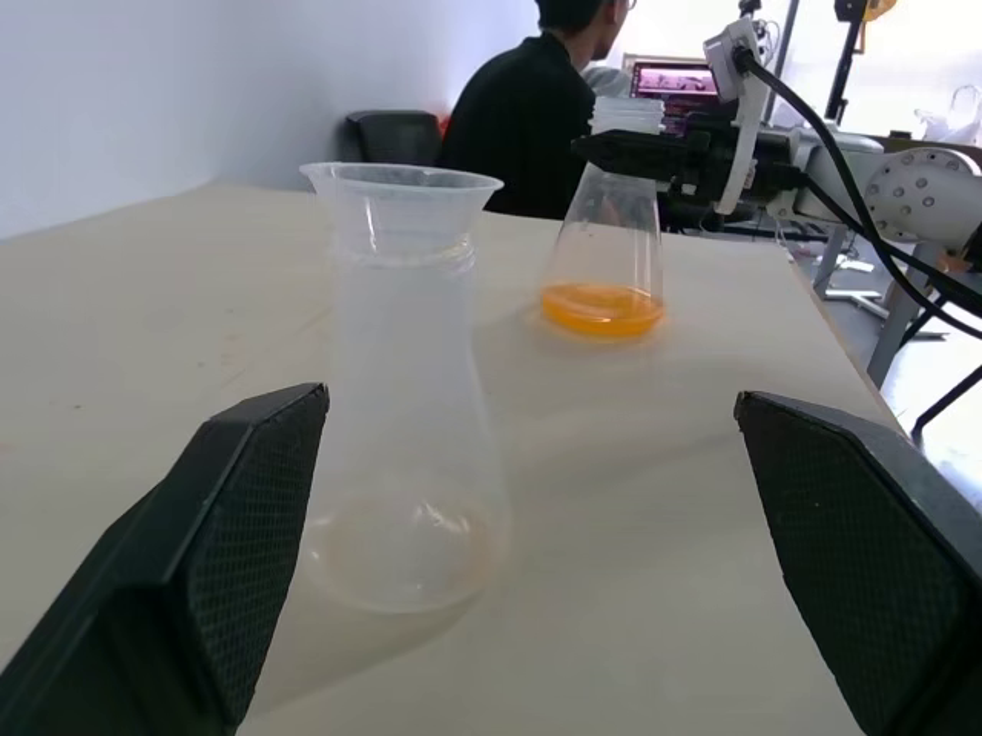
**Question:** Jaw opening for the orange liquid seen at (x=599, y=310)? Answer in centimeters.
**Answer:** 3.8

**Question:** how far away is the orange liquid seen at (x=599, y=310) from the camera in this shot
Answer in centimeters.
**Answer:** 43.9

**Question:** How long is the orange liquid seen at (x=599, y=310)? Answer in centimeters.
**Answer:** 8.9

